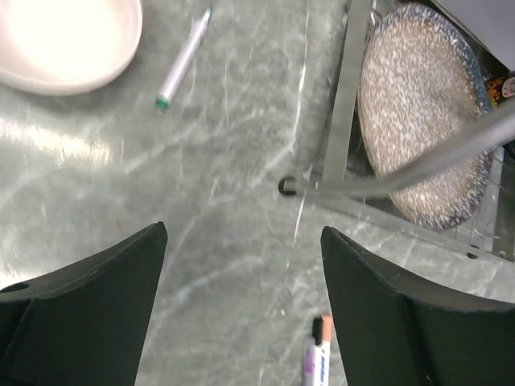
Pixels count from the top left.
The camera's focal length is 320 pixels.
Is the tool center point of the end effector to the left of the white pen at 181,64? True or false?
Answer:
false
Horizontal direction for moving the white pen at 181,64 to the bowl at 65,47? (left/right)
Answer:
left
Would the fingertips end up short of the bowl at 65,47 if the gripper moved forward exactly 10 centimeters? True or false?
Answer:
true
